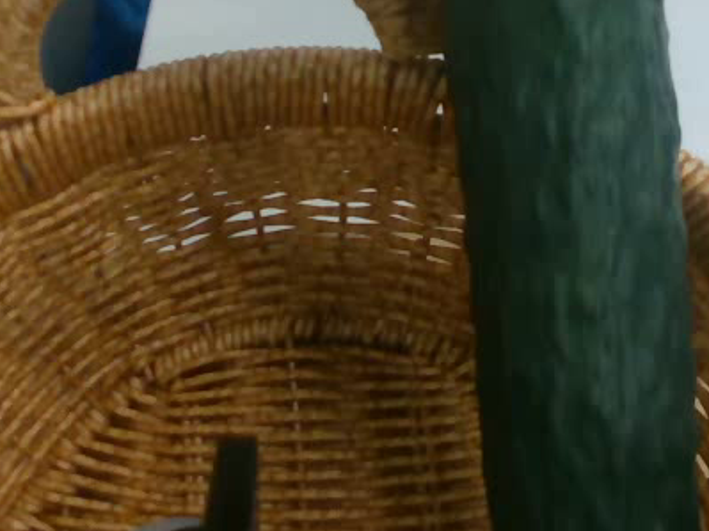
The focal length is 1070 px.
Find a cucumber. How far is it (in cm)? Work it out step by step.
Pixel: (558, 77)
Edge pixels: (468, 251), (684, 231)
Size in pixels = √((684 − 468)² + (251 − 231)²) = 217 px
Real size ≈ 3.7 cm
Distance = focal length × real size ÷ size in pixels = 1070 × 3.7 ÷ 217 = 18.2 cm
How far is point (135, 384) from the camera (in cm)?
28.8
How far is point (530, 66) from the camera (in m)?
0.182
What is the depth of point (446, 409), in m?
0.277
